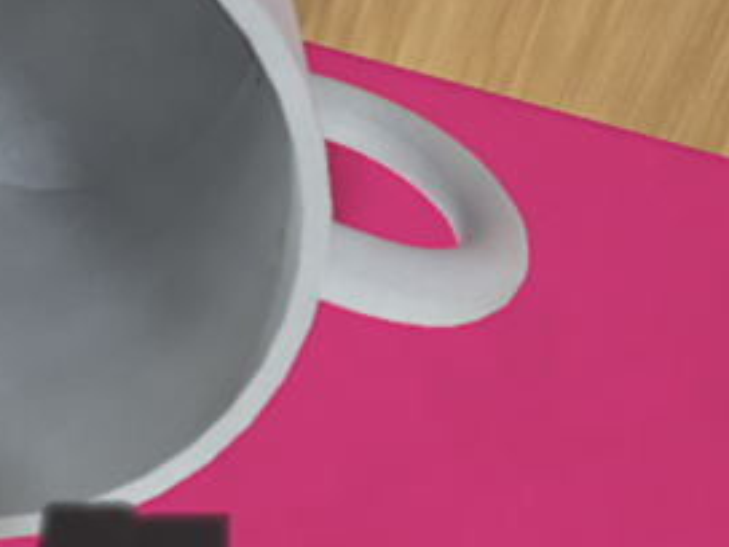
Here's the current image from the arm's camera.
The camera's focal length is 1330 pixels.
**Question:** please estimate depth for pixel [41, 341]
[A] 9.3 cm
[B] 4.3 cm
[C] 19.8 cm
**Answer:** [C]

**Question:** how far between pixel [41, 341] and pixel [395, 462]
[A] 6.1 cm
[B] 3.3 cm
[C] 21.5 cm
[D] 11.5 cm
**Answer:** [D]

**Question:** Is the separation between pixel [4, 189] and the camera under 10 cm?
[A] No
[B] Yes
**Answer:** [A]

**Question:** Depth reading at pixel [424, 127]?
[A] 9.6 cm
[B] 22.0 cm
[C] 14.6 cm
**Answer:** [B]

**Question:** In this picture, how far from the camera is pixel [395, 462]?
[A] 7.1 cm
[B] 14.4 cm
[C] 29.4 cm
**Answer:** [C]

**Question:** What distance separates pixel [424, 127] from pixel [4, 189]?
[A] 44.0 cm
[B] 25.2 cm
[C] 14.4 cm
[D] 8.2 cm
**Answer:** [D]

